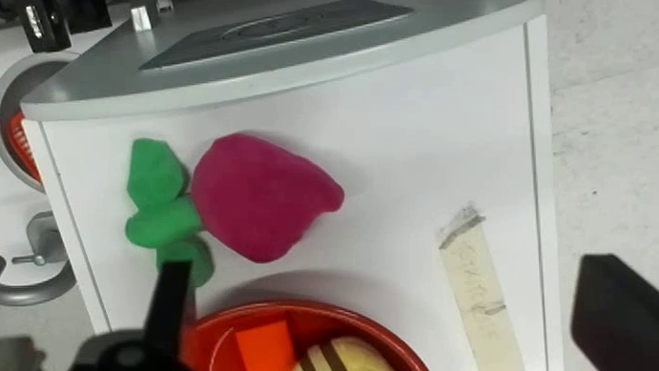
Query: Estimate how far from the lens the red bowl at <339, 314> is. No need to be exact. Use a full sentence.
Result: Relative to the camera, the red bowl at <339, 314> sits at a depth of 345 mm.
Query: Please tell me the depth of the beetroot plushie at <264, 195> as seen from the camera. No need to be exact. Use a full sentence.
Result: Looking through the camera, the beetroot plushie at <264, 195> is about 311 mm away.
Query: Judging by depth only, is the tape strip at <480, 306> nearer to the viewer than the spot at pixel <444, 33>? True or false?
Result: false
